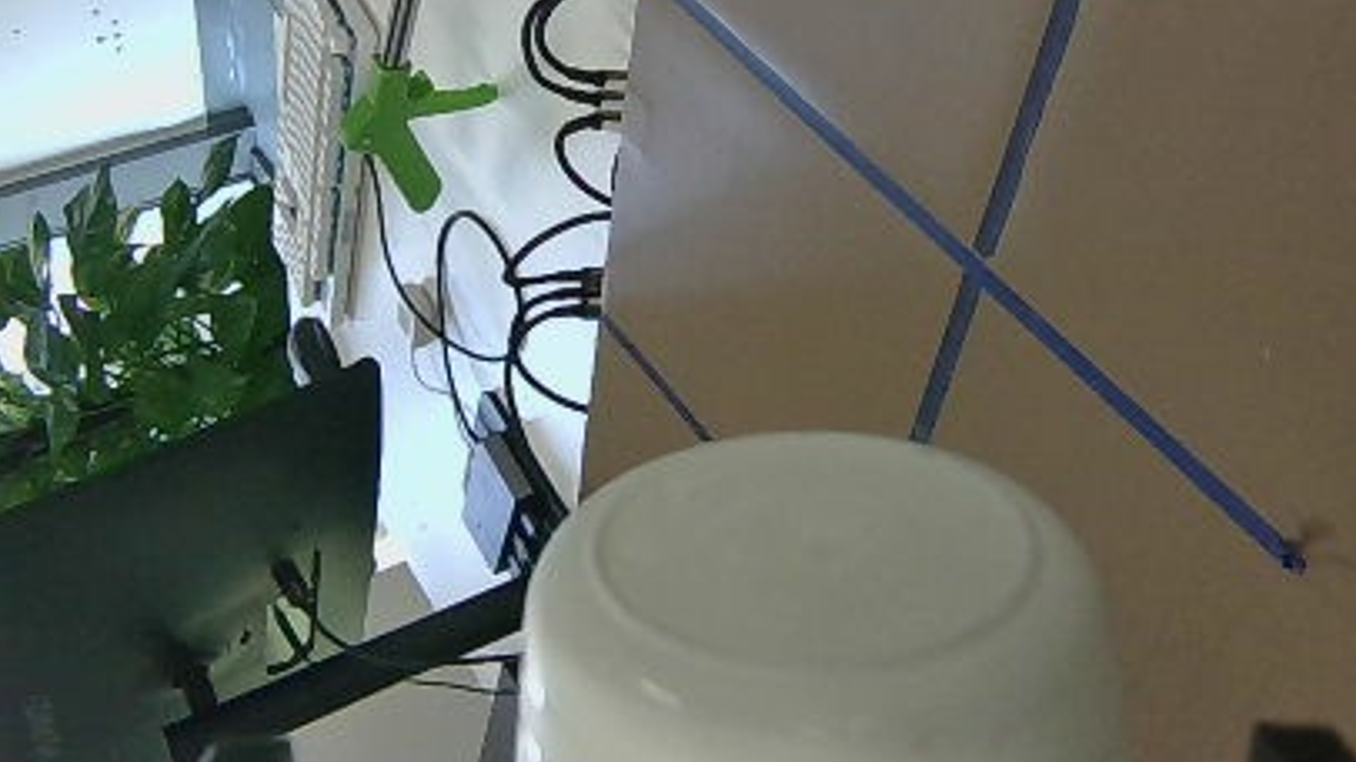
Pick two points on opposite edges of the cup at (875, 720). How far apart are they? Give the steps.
Real size ≈ 5.8 cm
Endpoints: (519, 720), (1120, 720)
Size in the image = 1120 - 519 = 601 px
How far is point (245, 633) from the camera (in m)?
1.185
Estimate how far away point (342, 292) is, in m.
1.548
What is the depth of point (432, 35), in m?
1.167
